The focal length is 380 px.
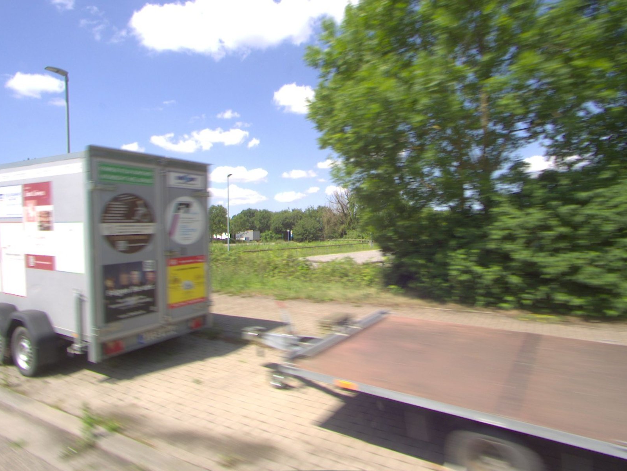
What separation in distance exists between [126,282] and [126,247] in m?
0.37

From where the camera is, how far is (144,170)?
444cm

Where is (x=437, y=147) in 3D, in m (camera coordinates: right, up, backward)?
(2.09, 1.41, -6.41)

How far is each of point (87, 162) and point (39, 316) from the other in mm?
1799

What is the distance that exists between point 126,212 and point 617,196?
275 inches

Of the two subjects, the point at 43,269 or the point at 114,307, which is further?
the point at 43,269

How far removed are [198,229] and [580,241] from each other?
5798mm

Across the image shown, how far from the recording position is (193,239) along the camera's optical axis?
506 centimetres

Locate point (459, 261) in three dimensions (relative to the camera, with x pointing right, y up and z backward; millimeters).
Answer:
(2530, -428, -6599)

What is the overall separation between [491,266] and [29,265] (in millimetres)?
6838

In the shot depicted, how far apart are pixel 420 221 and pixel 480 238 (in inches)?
109

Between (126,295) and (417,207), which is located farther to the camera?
(417,207)

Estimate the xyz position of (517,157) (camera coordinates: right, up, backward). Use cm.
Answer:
(528, 192, -983)

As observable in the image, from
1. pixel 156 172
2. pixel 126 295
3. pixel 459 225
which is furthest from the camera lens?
pixel 459 225

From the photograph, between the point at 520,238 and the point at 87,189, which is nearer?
the point at 87,189

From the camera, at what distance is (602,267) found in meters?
5.72

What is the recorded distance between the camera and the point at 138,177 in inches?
174

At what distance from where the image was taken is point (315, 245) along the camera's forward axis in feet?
180

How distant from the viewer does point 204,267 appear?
5.18 meters

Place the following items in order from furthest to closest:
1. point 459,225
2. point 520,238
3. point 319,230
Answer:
1. point 319,230
2. point 459,225
3. point 520,238

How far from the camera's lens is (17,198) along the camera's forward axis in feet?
15.6

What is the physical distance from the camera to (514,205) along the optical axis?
6.89 meters

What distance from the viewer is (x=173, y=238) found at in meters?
4.80
